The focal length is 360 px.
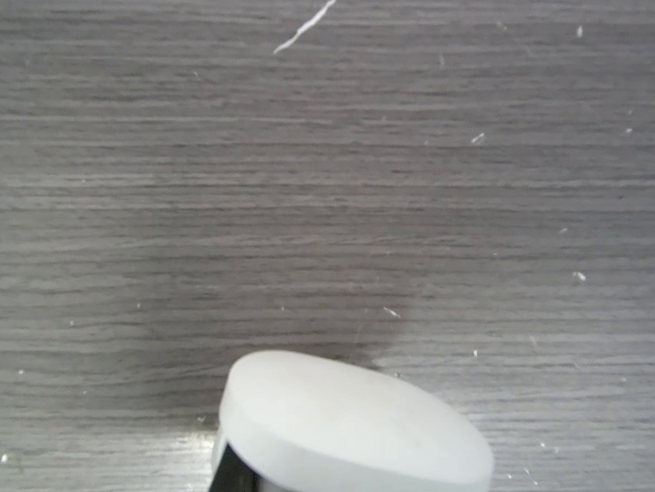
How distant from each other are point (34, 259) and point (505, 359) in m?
0.153

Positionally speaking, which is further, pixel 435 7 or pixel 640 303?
pixel 640 303

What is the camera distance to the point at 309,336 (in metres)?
0.116

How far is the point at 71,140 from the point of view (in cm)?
9.9

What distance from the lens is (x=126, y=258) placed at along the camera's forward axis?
0.105 metres

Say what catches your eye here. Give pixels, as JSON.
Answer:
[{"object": "charging case", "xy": [350, 442]}]

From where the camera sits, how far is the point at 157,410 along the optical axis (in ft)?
0.364

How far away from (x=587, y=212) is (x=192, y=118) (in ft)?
0.416

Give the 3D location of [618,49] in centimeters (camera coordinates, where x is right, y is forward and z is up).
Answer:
(8.8, 12.2, 5.7)

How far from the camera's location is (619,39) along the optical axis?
122 millimetres

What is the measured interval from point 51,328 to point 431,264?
0.397 ft

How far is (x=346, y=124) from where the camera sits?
0.111 metres

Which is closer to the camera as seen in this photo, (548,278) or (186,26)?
(186,26)

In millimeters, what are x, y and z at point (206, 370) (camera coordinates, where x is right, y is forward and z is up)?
(-39, 112, -37)

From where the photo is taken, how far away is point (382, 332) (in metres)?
0.120

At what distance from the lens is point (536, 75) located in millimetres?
119
